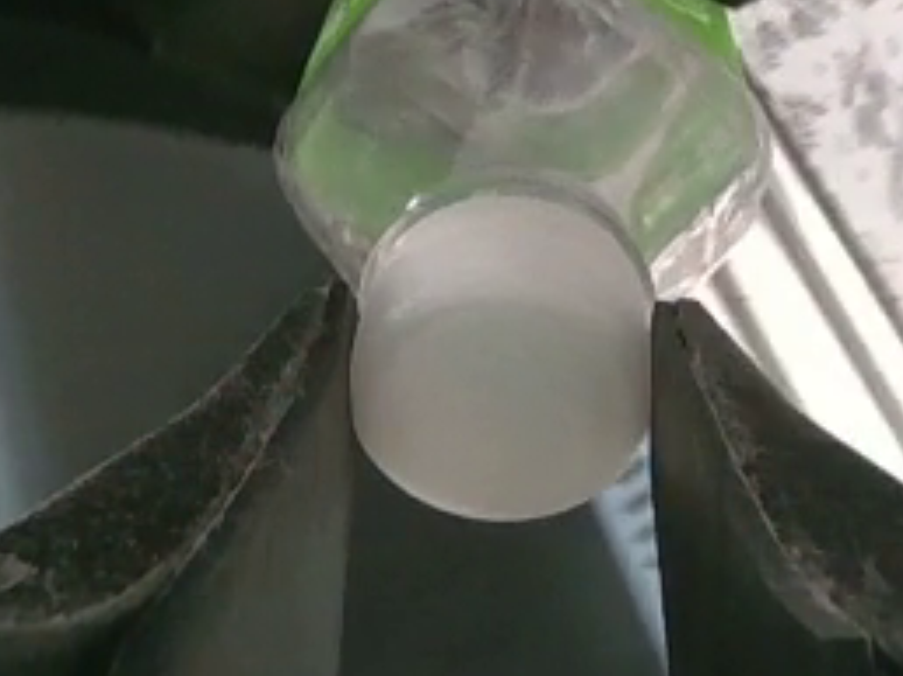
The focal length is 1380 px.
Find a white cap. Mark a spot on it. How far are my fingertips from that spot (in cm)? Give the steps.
Where the fingertips would meet: at (508, 319), depth ≈ 14.9 cm
White cap: at (498, 373), depth ≈ 13.4 cm
Ahead = object depth - fingertip depth = 13.4 - 14.9 = -1.5 cm
Right of the fingertips ≈ -0.1 cm
Down from the fingertips ≈ 0.3 cm
Straight-line distance = sqrt(ahead^2 + right^2 + down^2) = sqrt((-1.5)^2 + (-0.1)^2 + 0.3^2) = 1.5 cm
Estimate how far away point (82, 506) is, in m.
0.088
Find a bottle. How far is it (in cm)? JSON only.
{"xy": [523, 145], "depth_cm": 16.2}
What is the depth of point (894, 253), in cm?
45.2
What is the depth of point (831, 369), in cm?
45.8
